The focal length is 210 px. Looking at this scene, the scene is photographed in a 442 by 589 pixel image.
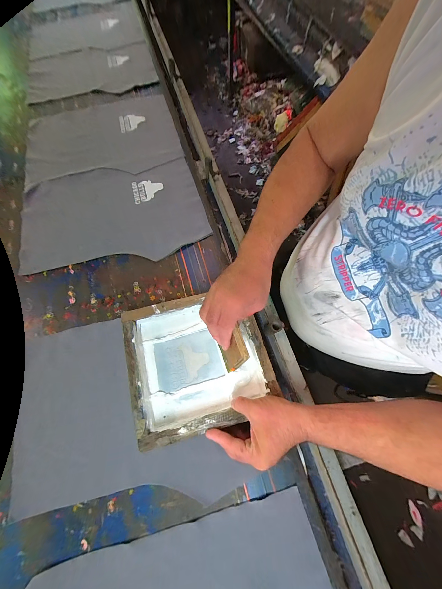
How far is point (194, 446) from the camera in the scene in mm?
388

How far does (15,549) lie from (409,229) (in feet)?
2.373

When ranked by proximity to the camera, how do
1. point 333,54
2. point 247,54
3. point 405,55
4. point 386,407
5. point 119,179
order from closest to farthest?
point 405,55, point 386,407, point 119,179, point 333,54, point 247,54

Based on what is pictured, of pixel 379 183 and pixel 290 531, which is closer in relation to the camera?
pixel 379 183

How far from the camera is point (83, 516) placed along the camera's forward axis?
358mm

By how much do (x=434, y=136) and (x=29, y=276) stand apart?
0.736 m

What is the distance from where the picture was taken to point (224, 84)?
6.996ft

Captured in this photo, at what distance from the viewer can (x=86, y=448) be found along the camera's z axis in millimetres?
394

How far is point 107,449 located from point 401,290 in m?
0.531

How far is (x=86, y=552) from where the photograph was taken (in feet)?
1.113

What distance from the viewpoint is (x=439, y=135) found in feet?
0.579

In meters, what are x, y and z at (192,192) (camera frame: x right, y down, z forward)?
(-0.078, -0.281, 0.589)

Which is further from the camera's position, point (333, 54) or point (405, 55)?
point (333, 54)

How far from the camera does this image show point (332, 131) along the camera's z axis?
0.286 meters

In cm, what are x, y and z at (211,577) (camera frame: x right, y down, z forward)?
(-1.4, 43.0, 32.3)

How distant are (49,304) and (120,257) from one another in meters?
0.191

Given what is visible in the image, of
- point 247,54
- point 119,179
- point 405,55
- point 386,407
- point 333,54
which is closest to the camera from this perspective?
point 405,55

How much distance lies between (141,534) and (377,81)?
68.4 centimetres

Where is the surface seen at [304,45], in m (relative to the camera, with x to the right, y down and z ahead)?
(0.394, -1.174, 1.005)

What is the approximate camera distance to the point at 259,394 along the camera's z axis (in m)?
0.410

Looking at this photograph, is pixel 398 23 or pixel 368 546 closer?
pixel 398 23

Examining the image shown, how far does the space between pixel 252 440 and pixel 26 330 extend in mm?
520

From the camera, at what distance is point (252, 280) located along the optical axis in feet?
1.067
